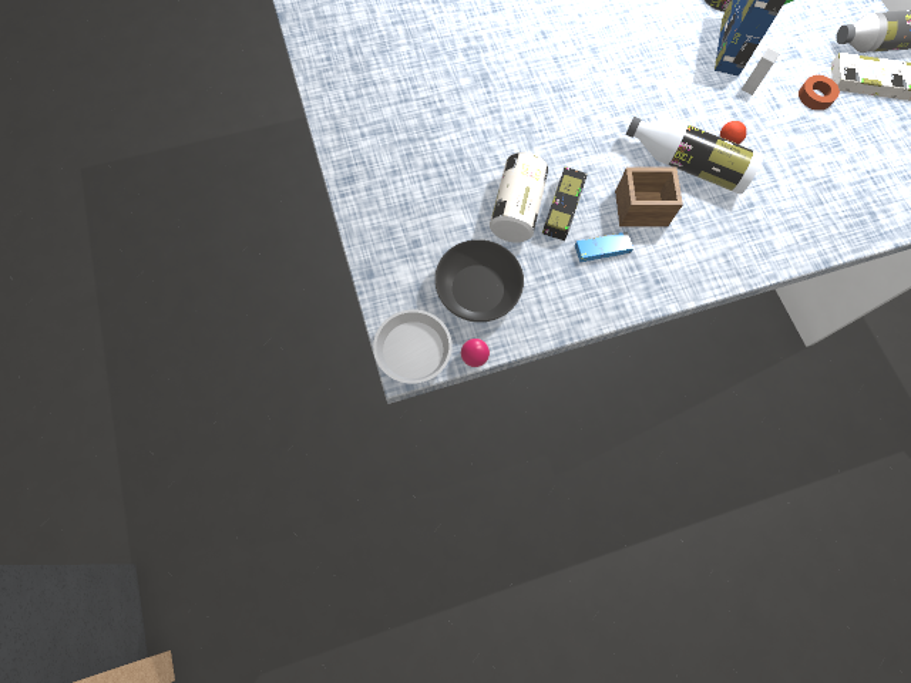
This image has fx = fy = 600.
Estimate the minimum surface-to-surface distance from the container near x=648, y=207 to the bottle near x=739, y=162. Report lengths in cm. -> 3.3
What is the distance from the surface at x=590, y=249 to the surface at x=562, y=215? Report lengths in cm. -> 6.5
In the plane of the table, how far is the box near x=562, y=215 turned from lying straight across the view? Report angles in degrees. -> 71
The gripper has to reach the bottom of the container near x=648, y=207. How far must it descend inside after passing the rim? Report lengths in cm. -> 5.4
